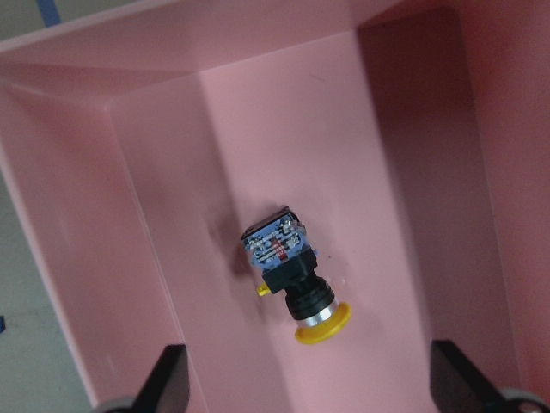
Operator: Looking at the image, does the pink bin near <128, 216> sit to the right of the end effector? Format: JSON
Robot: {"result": false}
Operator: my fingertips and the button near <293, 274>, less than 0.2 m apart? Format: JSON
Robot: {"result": true}
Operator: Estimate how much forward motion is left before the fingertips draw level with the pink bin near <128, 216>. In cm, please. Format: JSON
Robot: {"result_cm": 8.1}
